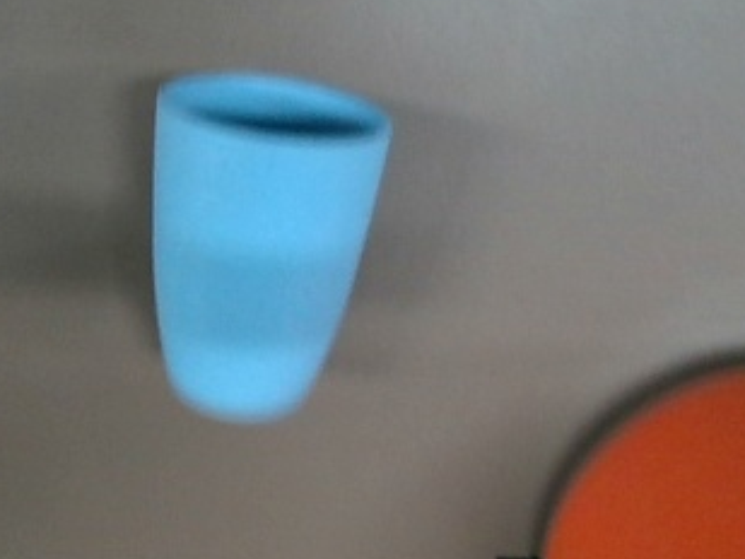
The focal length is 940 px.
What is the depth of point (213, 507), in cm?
39.3
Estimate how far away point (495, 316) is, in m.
0.36
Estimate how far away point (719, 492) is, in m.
0.30
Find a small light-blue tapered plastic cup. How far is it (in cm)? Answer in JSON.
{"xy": [268, 160], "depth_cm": 27.9}
